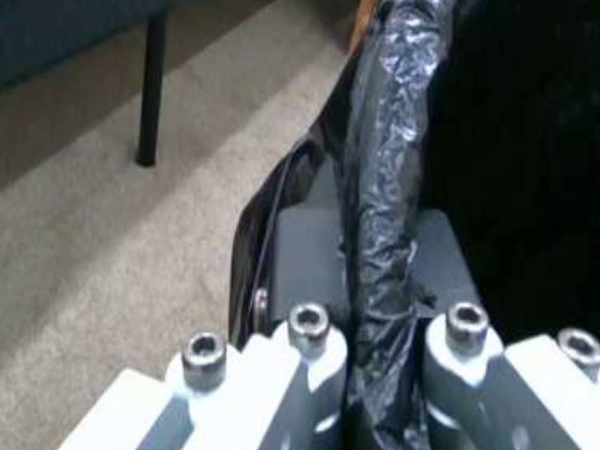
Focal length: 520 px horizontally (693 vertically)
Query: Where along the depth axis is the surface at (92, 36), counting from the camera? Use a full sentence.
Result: Along the camera's viewing axis, the surface at (92, 36) is 47.9 cm out.
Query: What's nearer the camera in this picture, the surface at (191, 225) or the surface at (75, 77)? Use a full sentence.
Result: Looking at the surface at (191, 225) and the surface at (75, 77), the camera sits closer to the surface at (191, 225).
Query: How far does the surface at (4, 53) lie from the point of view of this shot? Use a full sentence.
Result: Looking through the camera, the surface at (4, 53) is about 38.8 cm away.
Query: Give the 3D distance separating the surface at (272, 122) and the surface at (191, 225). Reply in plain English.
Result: Straight-line distance, the surface at (272, 122) to the surface at (191, 225): 27.8 cm.
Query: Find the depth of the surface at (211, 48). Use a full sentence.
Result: From the lens, the surface at (211, 48) is about 100.2 cm away.
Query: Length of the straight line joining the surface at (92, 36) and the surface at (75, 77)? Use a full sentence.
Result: The actual distance between the surface at (92, 36) and the surface at (75, 77) is close to 35.6 cm.
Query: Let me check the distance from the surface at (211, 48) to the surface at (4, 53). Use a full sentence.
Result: Taking depth into account, the surface at (211, 48) and the surface at (4, 53) are 63.7 cm apart.
